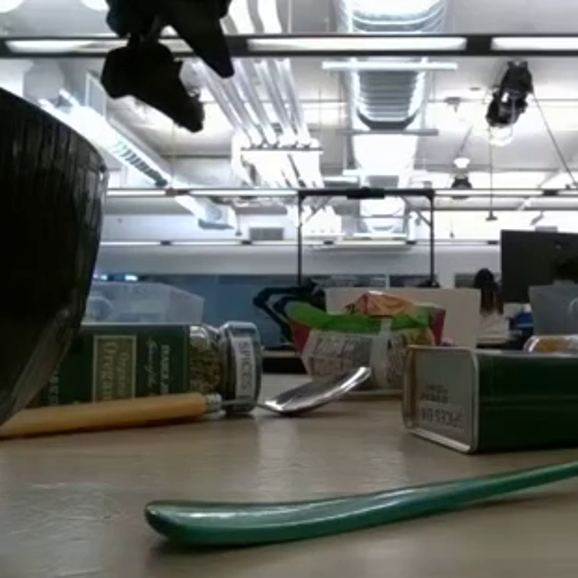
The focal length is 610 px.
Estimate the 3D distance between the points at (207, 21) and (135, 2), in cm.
8.0
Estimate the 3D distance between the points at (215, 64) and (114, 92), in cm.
14.0
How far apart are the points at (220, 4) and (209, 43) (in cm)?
11.2
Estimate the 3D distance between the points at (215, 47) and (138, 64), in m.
0.114
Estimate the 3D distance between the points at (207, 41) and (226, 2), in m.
0.112
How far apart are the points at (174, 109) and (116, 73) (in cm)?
5.9
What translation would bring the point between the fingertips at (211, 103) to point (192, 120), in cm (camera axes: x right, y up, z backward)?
-2.4, -0.6, -3.1
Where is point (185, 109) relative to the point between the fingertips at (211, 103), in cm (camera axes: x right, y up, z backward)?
-3.1, 0.4, -3.2
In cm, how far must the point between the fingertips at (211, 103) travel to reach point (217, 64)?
4.6
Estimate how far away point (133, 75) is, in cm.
51.4
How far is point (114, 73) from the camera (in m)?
0.518
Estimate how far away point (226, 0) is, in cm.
53.2
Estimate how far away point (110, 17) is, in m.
0.484
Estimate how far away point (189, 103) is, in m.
0.526
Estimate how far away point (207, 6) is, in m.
0.450
